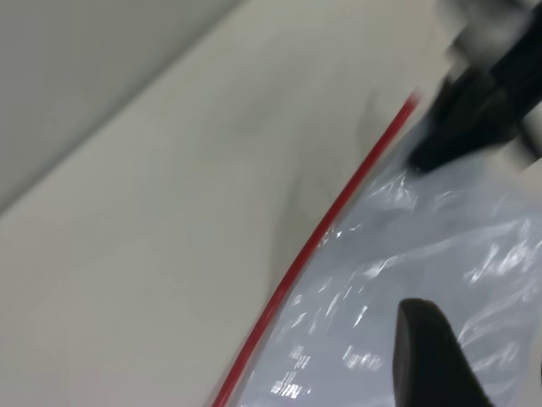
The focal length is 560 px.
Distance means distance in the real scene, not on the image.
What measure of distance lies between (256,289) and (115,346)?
0.130 m

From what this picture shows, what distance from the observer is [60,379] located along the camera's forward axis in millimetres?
464

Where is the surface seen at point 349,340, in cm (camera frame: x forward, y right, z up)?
(49.4, 7.0, -12.3)

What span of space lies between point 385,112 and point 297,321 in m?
0.239

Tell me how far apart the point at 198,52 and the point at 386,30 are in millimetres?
211

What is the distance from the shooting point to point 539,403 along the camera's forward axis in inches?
19.06

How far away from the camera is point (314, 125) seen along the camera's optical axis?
574mm

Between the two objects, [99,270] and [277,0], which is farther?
[277,0]

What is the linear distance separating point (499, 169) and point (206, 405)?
349 mm

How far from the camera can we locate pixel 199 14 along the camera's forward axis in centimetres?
58.4

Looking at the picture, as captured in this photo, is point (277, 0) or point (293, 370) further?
point (277, 0)

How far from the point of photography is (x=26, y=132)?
0.500 m

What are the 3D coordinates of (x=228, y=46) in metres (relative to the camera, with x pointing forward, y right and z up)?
(0.608, -0.046, 0.169)

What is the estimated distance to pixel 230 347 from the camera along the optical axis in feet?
1.589

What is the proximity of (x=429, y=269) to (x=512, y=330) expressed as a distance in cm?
9.0

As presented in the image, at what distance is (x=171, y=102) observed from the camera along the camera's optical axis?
0.577 metres

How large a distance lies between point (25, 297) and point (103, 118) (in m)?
0.185

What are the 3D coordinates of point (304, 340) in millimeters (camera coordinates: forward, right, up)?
(491, 29, -122)

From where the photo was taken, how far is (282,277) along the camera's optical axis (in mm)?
514

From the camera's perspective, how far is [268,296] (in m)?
0.506

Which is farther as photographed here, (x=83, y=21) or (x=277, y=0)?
(x=277, y=0)
